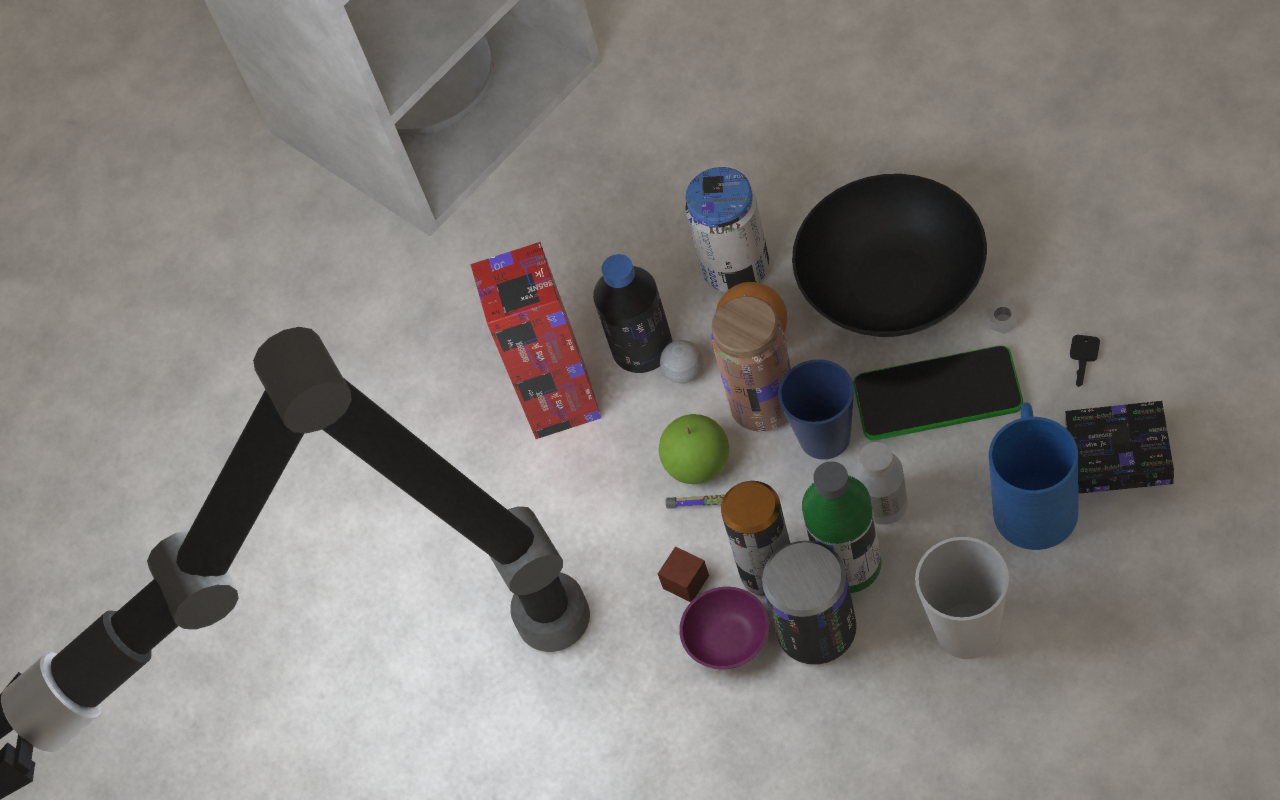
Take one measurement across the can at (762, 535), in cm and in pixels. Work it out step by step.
Physical size ~ 5.1 cm
Opposite edges: (731, 545), (786, 529)
Apparent size = sqrt((786 - 731)**2 + (545 - 529)**2) = 57 px
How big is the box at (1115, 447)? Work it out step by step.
Physical size ~ 8.2 cm
Opposite edges: (1078, 451), (1168, 442)
Apparent size = sqrt((1168 - 1078)**2 + (451 - 442)**2) = 90 px
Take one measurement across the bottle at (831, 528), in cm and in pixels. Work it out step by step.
Physical size ~ 5.8 cm
Opposite edges: (808, 534), (873, 520)
Apparent size = sqrt((873 - 808)**2 + (534 - 520)**2) = 66 px
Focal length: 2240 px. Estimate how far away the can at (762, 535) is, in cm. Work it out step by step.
Distance from the camera = focal length * physical size / apparent size = 2240 * 5.1 / 57 = 200.4 cm
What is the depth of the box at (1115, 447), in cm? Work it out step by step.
Distance from the camera = focal length * physical size / apparent size = 2240 * 8.2 / 90 = 204.1 cm
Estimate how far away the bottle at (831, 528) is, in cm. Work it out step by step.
Distance from the camera = focal length * physical size / apparent size = 2240 * 5.8 / 66 = 196.8 cm
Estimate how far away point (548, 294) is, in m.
2.035
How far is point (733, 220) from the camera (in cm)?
215.6
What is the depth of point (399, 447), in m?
1.746
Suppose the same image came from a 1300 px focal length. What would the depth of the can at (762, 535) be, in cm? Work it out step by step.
Distance from the camera = focal length * physical size / apparent size = 1300 * 5.1 / 57 = 116.3 cm
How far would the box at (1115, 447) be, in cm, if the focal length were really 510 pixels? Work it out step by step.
Distance from the camera = focal length * physical size / apparent size = 510 * 8.2 / 90 = 46.5 cm
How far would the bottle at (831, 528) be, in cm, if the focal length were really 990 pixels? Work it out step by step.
Distance from the camera = focal length * physical size / apparent size = 990 * 5.8 / 66 = 87.0 cm
